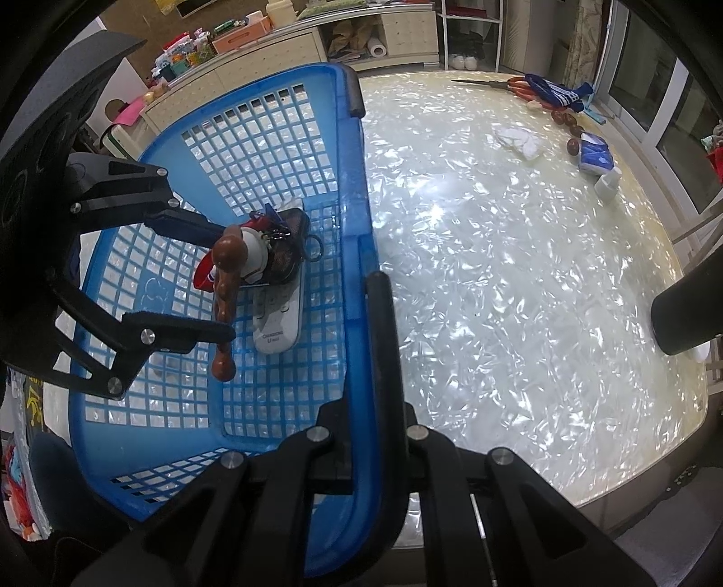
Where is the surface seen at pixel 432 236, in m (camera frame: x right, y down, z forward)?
(0.061, -0.065, 0.241)

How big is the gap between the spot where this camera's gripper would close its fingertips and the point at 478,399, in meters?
0.111

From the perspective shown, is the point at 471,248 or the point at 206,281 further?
the point at 471,248

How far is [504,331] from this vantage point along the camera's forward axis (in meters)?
0.204

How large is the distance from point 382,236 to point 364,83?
1.072ft

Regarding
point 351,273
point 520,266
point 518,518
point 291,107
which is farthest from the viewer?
point 520,266

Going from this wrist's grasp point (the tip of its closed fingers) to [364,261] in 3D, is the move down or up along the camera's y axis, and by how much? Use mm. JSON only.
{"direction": "up", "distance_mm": 50}

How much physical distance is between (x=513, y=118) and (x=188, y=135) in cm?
39.8

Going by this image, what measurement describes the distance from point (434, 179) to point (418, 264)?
0.342 feet

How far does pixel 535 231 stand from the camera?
22.7 cm

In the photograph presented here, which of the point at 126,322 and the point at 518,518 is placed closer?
the point at 518,518

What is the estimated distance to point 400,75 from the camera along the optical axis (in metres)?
0.347

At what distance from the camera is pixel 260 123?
0.180 meters

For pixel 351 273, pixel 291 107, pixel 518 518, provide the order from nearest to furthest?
pixel 518 518 < pixel 351 273 < pixel 291 107

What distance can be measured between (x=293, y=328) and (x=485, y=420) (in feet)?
0.528

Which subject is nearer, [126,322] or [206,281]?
[126,322]

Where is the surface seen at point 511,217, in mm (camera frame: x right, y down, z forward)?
(144, -89, 235)

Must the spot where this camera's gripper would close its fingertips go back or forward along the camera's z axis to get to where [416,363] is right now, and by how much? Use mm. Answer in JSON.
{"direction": "forward", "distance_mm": 79}

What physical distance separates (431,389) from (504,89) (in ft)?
1.540

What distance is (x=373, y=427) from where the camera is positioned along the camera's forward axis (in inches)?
2.79

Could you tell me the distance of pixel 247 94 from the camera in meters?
0.151

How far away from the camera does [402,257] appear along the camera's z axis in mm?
239

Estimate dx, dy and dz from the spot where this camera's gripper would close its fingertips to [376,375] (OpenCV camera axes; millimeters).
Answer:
(2, -20, -61)

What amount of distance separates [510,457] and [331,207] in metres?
0.251

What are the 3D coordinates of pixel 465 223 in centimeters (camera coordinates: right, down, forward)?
(9.4, -8.0, 24.0)

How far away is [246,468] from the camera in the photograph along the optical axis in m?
0.061

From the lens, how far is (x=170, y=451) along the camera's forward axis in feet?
0.499
